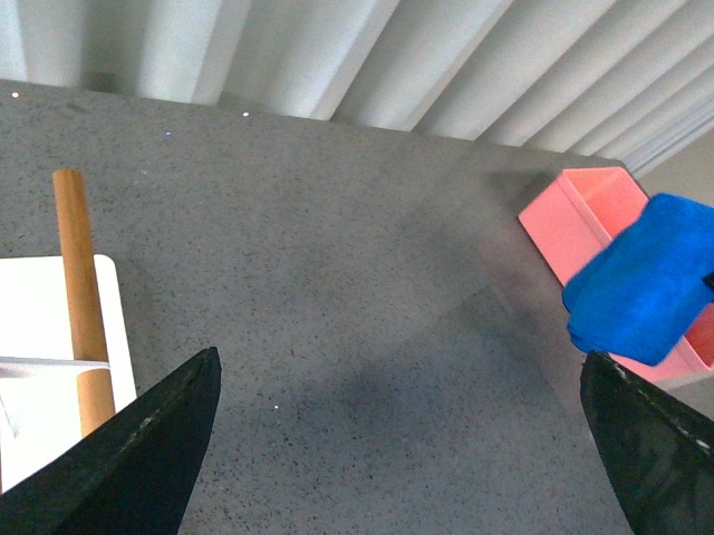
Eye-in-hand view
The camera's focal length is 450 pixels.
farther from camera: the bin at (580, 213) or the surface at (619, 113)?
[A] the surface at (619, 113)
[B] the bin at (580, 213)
A
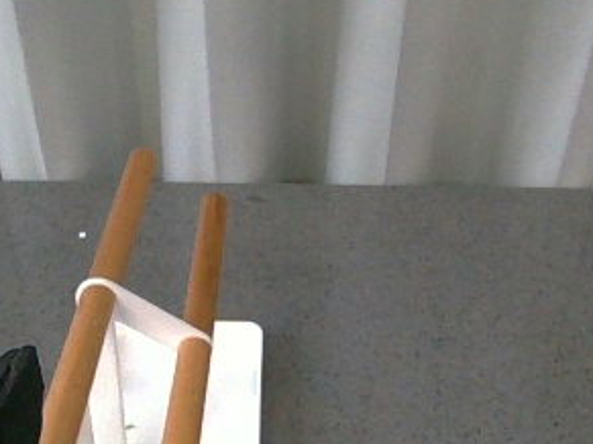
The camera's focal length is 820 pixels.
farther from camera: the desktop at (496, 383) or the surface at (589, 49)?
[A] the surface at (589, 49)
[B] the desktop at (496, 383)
A
